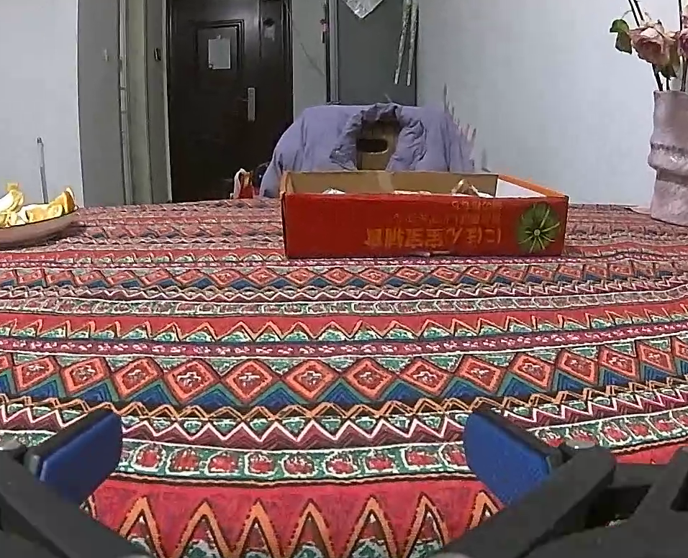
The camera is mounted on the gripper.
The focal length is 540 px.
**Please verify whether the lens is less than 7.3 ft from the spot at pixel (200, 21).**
no

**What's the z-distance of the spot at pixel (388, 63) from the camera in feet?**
10.5

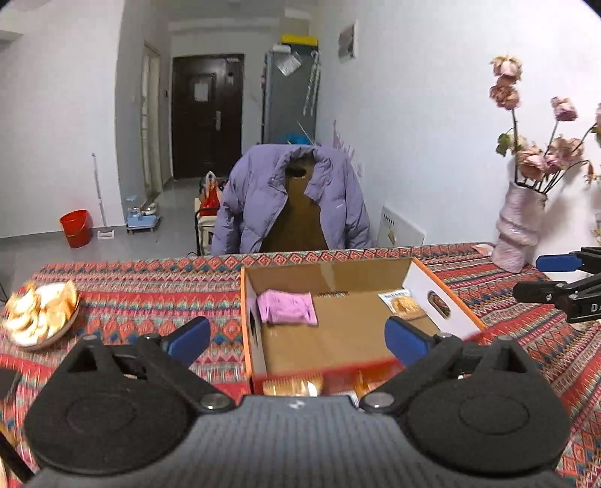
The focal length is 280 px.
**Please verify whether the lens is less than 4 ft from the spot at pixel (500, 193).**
yes

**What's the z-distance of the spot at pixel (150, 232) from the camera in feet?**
8.1

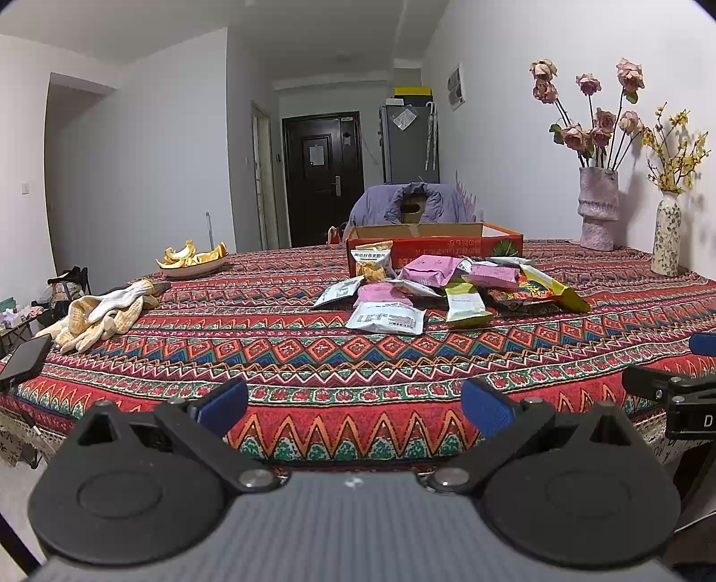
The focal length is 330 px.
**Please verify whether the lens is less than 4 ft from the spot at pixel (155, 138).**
no

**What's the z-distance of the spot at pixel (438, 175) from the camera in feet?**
10.4

